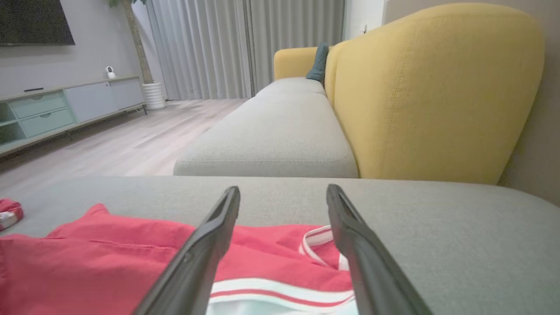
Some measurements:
Question: distance camera pixel (67, 78)
Tell me briefly.
Answer: From the lens, pixel (67, 78) is about 2.18 m away.

Question: how about pixel (341, 140), is it farther than 2 m from the camera
Answer: nope

Question: From this vantage point, how far off is pixel (113, 43)? Tell me briefly.
Answer: Relative to the camera, pixel (113, 43) sits at a depth of 2.71 m.

Question: Are the camera and pixel (79, 12) separated by more than 1.2 m?
Answer: yep

